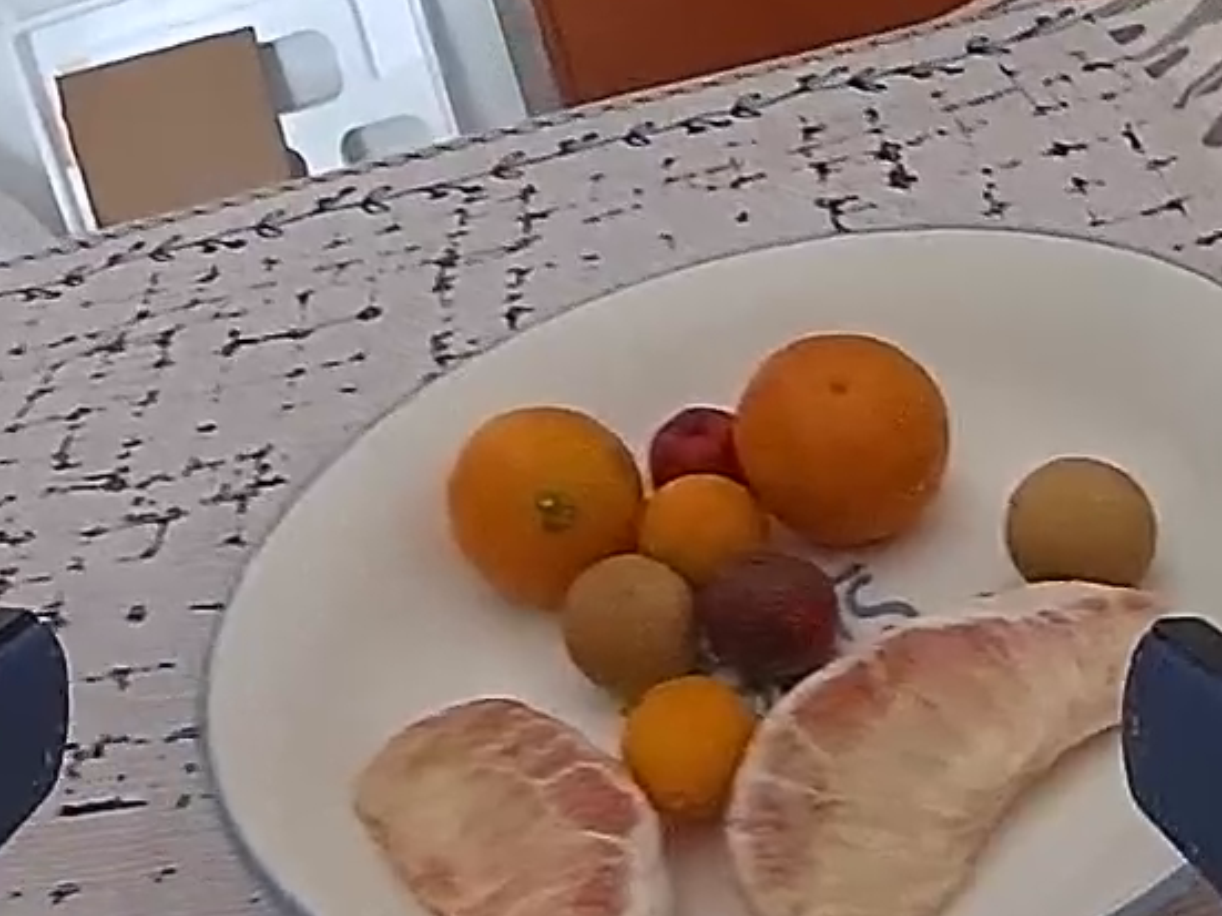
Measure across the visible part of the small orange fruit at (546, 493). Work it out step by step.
Actual span ~ 3.6 cm
Opposite edges: (466, 556), (615, 440)
Span in the image = sqrt((615 - 466)**2 + (556 - 440)**2) = 189 px
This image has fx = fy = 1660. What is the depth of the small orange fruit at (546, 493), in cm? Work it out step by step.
Distance = focal length * actual span / span in the image = 1660 * 3.6 / 189 = 31.6 cm
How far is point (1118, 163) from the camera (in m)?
0.42
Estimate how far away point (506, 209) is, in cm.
50.0
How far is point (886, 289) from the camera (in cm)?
34.0
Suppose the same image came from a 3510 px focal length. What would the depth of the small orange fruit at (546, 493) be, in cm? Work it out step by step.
Distance = focal length * actual span / span in the image = 3510 * 3.6 / 189 = 66.9 cm
